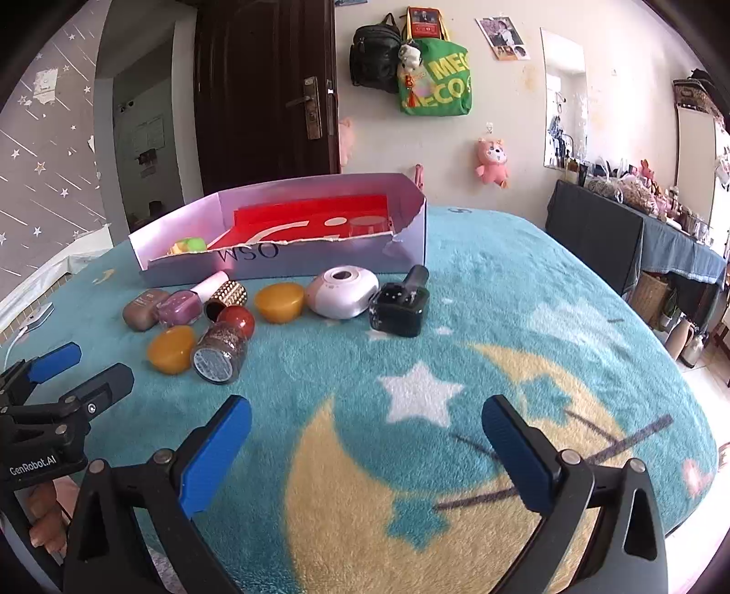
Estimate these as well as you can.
- distance between the surface at (158, 228) and the black bottle located at (402, 306): 31.3 centimeters
- viewer distance to the black bottle located at (402, 306): 16.4 centimeters
- the surface at (161, 160) observed depth: 273.1 centimeters
- the surface at (133, 389) camera distance: 13.2 centimeters
